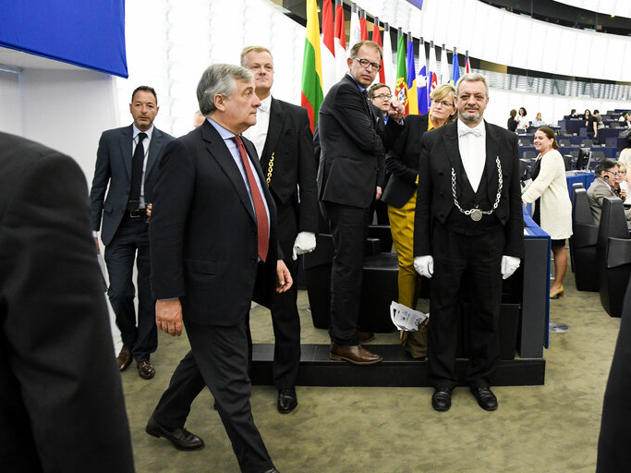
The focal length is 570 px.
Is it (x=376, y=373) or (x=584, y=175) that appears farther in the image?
(x=584, y=175)

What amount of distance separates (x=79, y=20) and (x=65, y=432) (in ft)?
8.72

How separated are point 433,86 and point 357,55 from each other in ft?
28.7

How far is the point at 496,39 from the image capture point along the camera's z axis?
23013 millimetres

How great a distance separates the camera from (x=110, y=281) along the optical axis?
11.0ft

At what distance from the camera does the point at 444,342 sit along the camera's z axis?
2944 millimetres

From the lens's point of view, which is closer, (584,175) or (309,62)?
(309,62)

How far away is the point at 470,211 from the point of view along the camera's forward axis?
9.11 feet

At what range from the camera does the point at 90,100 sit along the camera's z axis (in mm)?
3544

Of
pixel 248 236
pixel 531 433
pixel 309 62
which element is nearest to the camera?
pixel 248 236

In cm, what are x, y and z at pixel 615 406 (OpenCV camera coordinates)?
(48, 27, 90)

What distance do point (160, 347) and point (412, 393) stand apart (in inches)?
68.3

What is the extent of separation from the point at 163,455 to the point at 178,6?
11.8 ft

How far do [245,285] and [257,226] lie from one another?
0.22 meters

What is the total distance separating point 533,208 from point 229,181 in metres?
4.15

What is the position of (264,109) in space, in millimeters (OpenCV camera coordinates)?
(-245, -612, 2745)

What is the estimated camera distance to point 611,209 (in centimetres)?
452

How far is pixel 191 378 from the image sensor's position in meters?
2.36

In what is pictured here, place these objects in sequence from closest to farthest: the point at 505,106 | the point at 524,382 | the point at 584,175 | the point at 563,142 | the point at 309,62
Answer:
1. the point at 524,382
2. the point at 309,62
3. the point at 584,175
4. the point at 563,142
5. the point at 505,106

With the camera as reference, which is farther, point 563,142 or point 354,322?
point 563,142

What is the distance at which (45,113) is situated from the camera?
354 centimetres

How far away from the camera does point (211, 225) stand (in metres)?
2.05

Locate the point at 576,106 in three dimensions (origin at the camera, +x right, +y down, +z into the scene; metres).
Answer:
(12.09, -6.00, 26.31)
